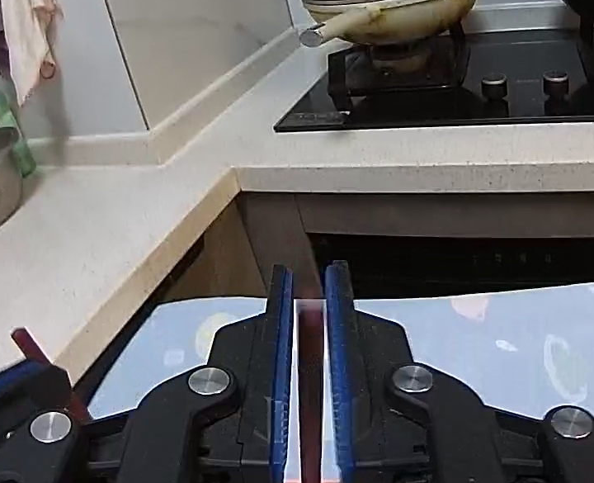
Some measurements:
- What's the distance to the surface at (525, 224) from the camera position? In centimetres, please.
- 60.8 cm
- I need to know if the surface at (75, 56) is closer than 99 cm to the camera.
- yes
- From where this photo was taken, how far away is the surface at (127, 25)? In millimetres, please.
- 692 mm
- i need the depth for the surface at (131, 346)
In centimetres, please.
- 54.4 cm
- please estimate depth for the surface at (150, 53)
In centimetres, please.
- 74.6 cm
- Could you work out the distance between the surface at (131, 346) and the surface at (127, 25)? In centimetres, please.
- 46.9 cm
